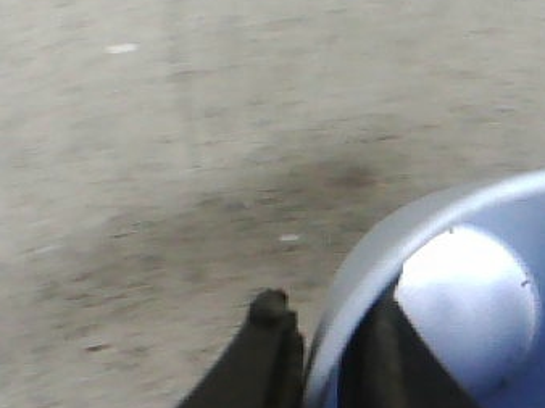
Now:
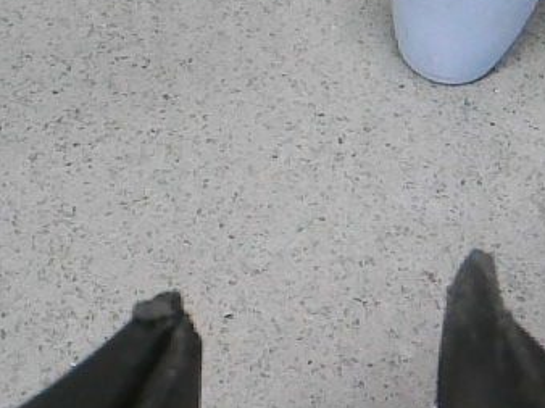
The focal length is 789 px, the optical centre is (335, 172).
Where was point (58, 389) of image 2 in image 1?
on the gripper
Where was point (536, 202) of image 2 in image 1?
out of view
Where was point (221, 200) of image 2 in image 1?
out of view
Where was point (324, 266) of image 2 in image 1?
out of view
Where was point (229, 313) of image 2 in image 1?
out of view
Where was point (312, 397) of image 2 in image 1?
out of view
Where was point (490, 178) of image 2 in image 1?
out of view
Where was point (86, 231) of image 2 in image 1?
out of view
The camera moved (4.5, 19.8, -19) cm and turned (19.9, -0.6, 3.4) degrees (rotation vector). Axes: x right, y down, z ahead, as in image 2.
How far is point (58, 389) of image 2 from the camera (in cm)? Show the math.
Match in image 1: it moves with the camera, so can't triangulate
Depth ~ 8.7 cm
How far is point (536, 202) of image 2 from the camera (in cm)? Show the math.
Match in image 1: out of view, so can't triangulate
Depth ~ 37.1 cm
